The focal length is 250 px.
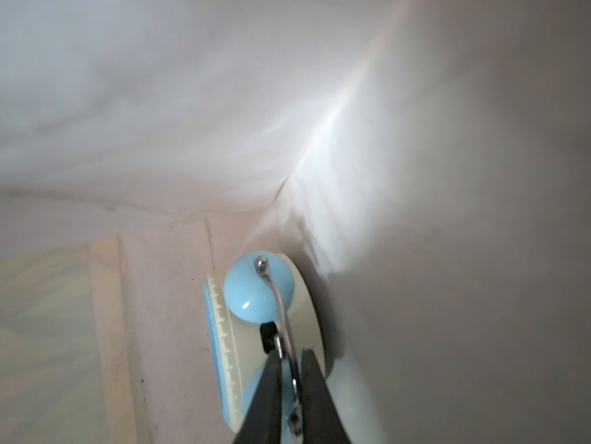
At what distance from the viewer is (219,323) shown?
0.366 ft

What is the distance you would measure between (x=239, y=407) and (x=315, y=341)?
0.131 feet

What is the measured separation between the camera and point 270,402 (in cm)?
6.8

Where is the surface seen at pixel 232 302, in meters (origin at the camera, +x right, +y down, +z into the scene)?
(-0.028, 0.033, 0.108)

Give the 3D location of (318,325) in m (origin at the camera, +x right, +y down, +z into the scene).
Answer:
(0.011, 0.045, 0.118)

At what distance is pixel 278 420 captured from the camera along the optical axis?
71 millimetres

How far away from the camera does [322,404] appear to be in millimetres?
68

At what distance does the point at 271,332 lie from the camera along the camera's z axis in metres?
0.112

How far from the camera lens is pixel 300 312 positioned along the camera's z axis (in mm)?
114

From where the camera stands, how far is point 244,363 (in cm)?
10.6

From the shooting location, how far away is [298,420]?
0.083 metres

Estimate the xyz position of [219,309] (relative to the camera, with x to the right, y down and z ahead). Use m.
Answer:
(-0.035, 0.038, 0.114)

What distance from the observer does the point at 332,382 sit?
12.7 centimetres
